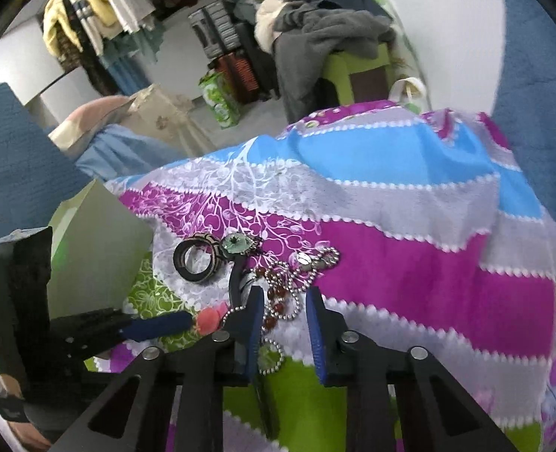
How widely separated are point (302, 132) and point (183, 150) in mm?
648

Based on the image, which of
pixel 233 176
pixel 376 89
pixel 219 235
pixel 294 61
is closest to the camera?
pixel 219 235

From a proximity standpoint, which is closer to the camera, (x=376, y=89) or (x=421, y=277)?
(x=421, y=277)

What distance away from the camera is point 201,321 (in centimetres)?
16.9

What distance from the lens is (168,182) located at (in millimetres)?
310

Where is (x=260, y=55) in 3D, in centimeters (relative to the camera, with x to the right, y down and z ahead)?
(-11.2, -102.9, 109.6)

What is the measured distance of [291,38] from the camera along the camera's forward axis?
457 millimetres

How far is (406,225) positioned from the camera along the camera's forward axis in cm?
16.1

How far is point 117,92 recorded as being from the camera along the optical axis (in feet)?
3.963

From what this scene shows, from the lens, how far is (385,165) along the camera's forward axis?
19.2cm

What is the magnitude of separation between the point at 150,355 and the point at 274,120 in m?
1.332

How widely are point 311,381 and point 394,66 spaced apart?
2.459 feet

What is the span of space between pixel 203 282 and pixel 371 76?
2.096 feet

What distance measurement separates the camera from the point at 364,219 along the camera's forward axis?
17.6 centimetres

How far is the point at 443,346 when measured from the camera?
0.316 feet

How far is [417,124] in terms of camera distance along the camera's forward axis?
171mm

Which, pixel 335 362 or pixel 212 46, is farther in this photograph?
pixel 212 46

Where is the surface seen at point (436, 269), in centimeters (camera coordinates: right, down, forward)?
(11.2, 3.0, 13.2)

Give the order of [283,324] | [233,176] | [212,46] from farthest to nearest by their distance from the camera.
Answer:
[212,46], [233,176], [283,324]

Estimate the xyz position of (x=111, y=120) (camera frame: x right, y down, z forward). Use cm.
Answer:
(-44.9, -28.9, 44.8)

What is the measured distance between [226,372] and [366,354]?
47 millimetres

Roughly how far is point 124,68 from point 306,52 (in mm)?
2268

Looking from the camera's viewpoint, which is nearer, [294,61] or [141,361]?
[141,361]
